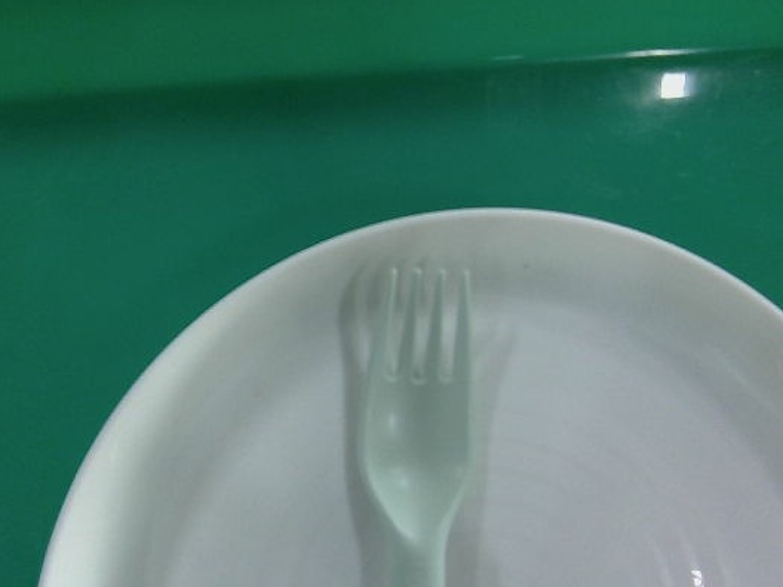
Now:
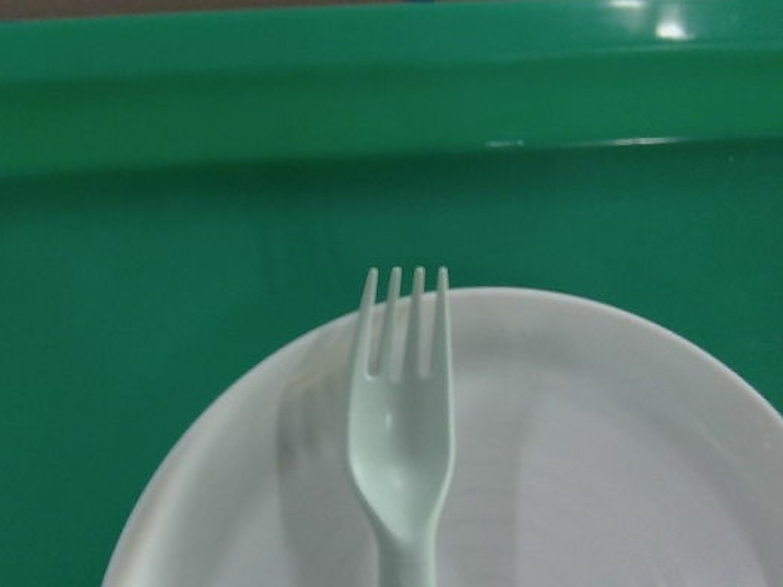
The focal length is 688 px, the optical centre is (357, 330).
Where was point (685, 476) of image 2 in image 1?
[710, 424]
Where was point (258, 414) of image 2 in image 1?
[229, 358]
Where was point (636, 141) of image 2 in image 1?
[651, 54]
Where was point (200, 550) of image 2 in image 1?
[169, 511]
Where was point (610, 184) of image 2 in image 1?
[622, 102]
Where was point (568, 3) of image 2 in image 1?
out of view
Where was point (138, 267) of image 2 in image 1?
[98, 203]
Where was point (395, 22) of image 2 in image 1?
out of view
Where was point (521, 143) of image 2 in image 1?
[521, 56]
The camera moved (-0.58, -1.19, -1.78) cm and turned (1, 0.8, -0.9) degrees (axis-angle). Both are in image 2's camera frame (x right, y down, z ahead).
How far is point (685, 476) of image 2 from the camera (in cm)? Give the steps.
In image 1: (710, 424)
Lens distortion: small
Corrected for the turn = (710, 424) rotated by (-1, -0.8, 0.9) degrees = (697, 441)
Parallax in y = 441 - 476 = -35 px
Pixels from centre = 441 - 330 = 111 px
Depth = (focal length * move down - pixels from centre * move ahead) / parallax = (688 * (-1.19) - 111 * (-1.78)) / (-35) = (-818.72 - (-197.58)) / (-35) = -621.14 / (-35) = 17.7 cm
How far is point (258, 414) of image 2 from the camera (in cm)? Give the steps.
In image 1: (229, 358)
Lens distortion: small
Corrected for the turn = (229, 358) rotated by (-1, -0.8, 0.9) degrees = (218, 368)
Parallax in y = 368 - 414 = -46 px
Pixels from centre = 368 - 330 = 38 px
Depth = (focal length * move down - pixels from centre * move ahead) / parallax = (688 * (-1.19) - 38 * (-1.78)) / (-46) = (-818.72 - (-67.64)) / (-46) = -751.08 / (-46) = 16.3 cm
